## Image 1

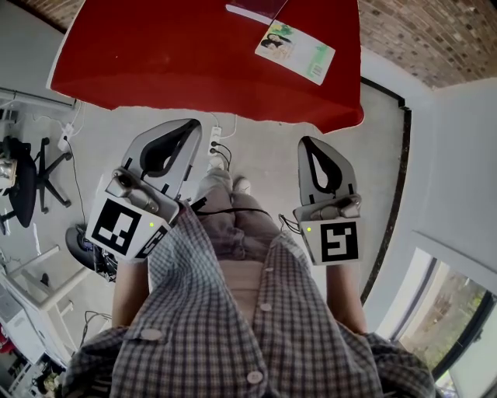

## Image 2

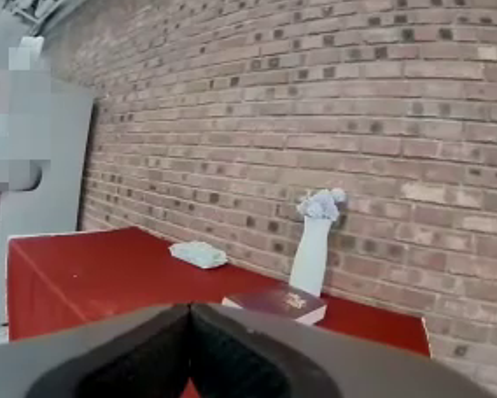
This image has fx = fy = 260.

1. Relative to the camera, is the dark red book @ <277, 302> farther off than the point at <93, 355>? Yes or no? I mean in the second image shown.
yes
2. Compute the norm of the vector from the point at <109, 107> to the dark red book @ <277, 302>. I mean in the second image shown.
approx. 143 centimetres
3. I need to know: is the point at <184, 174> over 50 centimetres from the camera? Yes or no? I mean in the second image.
yes
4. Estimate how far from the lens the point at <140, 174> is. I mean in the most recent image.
approx. 123 centimetres
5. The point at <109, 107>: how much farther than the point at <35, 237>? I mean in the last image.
approx. 63 centimetres
